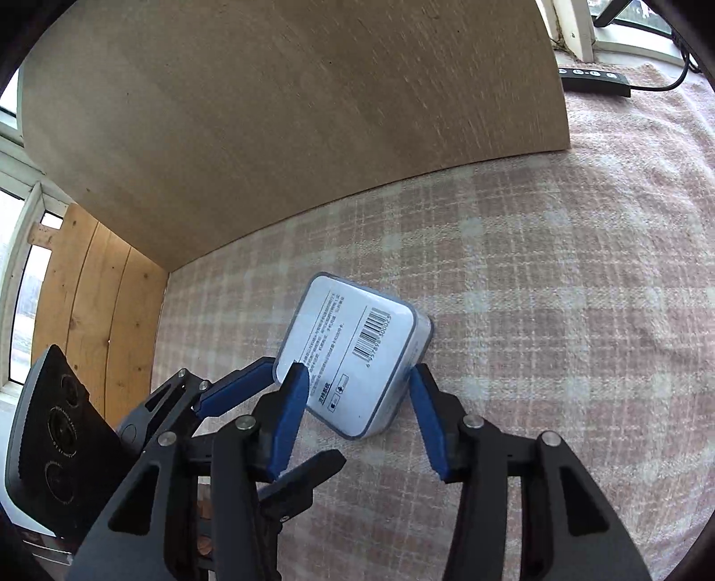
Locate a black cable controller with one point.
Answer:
[595,81]

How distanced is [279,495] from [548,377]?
0.117 metres

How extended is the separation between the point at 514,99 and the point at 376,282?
0.130 metres

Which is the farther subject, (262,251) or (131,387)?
(131,387)

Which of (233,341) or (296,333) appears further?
(233,341)

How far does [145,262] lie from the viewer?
0.376 metres

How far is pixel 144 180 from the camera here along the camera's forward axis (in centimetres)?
19.9

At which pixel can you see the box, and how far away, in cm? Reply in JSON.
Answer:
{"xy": [358, 349], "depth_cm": 11.8}

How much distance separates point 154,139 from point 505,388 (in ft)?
0.959

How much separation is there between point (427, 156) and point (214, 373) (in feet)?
0.817

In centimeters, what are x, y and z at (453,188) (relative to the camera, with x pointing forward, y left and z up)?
(14.1, -5.4, 6.2)

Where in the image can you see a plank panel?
[90, 304]

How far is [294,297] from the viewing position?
187 millimetres

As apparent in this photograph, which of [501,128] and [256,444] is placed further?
[501,128]

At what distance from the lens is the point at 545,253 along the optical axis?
0.342 feet

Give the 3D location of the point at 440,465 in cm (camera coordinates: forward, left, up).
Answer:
(6.7, -2.4, -4.9)

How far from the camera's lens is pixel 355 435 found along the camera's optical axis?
0.107 m

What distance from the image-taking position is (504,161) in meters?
0.127

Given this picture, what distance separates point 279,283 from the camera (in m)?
0.202

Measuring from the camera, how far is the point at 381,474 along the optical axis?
11.8cm
